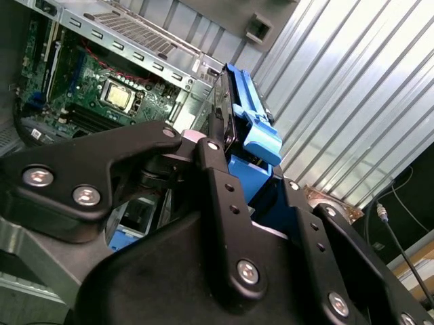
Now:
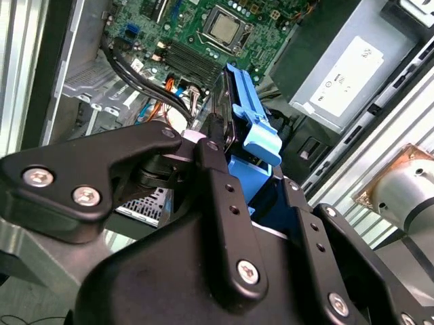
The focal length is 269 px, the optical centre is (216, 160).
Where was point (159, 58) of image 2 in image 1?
[64, 120]
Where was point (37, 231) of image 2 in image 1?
on the gripper
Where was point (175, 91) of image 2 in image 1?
hidden
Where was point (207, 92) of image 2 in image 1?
hidden
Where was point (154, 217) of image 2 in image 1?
hidden
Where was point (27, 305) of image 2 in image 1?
[11, 311]
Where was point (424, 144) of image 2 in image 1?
[320, 186]
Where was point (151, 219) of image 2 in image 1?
hidden
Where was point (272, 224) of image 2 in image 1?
on the gripper
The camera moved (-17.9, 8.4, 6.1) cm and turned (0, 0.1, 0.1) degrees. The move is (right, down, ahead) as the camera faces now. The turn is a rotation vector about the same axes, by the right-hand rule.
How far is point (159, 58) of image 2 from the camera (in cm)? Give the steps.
Same point in image 1: (64, 120)
Lens distortion: small
With the camera's turn undone = (64, 120) rotated by (0, -0.1, -0.1) degrees = (63, 120)
Parallax in x = 63 - 159 = -96 px
Pixels from centre = 63 - 216 = -153 px
Depth = (focal length * move right - pixels from centre * move ahead) / parallax = (269 * (-17.9) - (-153) * 6.1) / (-96) = (-4815.1 - (-933.3)) / (-96) = -3881.8 / (-96) = 40.4 cm
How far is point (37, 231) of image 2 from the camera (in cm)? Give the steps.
Same point in image 1: it moves with the camera, so can't triangulate
Depth ≈ 6.4 cm
